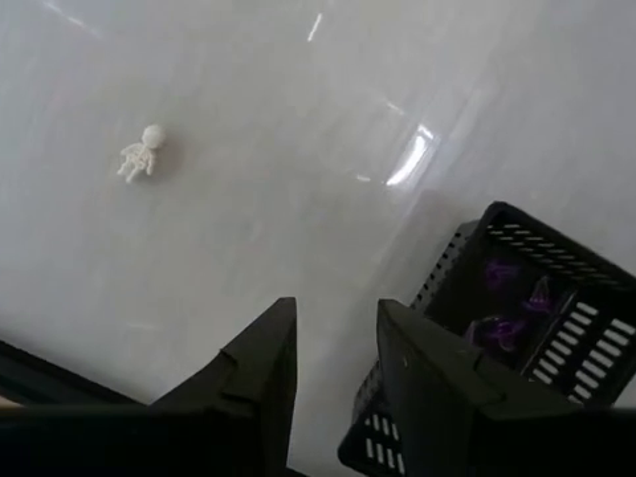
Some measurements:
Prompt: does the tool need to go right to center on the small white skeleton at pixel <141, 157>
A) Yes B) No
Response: B

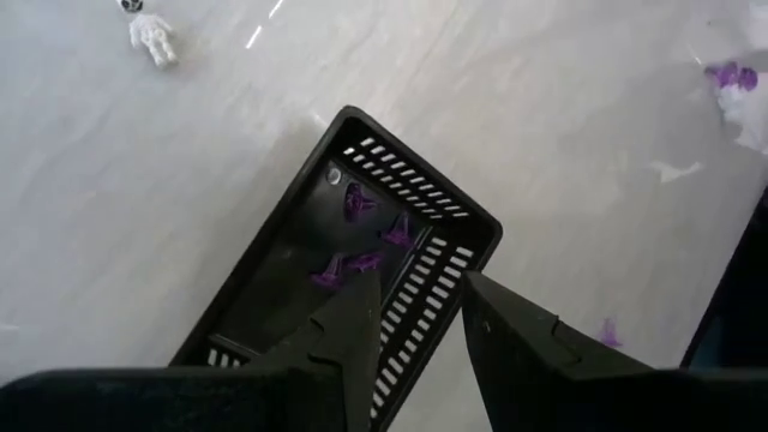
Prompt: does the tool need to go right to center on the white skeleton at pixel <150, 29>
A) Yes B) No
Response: B

